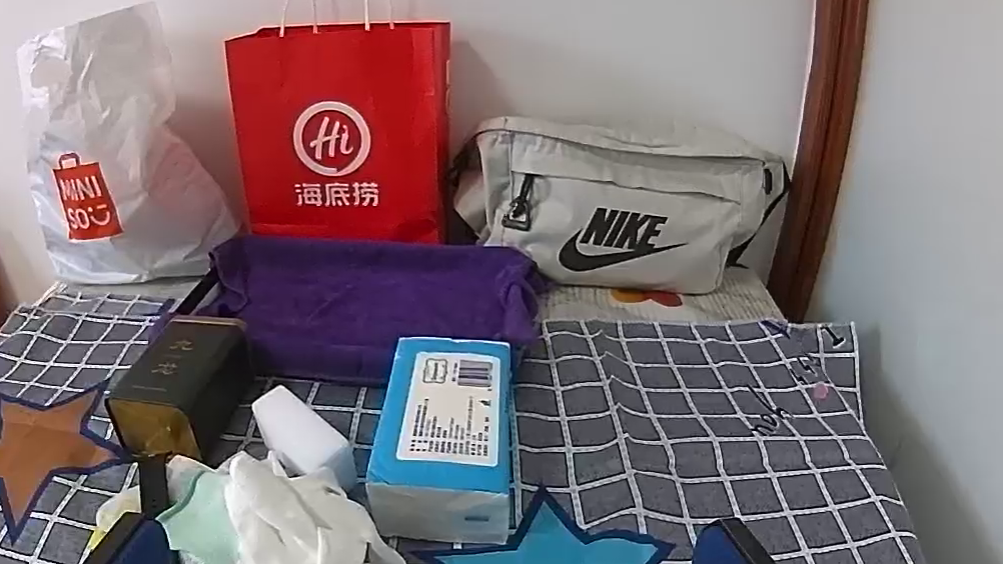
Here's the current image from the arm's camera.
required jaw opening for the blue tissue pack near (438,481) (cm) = 8.9
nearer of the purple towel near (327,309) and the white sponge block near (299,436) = white sponge block
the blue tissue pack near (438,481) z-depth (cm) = 36.9
